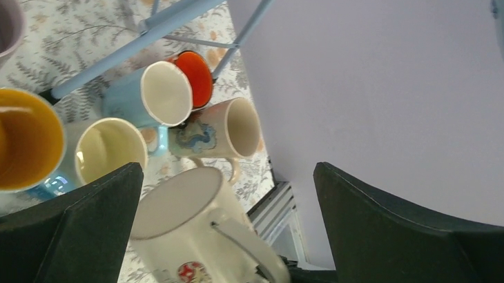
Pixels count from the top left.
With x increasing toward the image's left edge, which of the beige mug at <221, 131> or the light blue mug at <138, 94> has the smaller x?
the beige mug
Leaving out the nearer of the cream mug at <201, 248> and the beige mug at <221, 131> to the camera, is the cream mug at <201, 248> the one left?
no
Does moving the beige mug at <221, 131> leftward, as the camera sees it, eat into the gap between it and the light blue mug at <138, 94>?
yes
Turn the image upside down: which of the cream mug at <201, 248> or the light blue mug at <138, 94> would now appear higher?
the cream mug
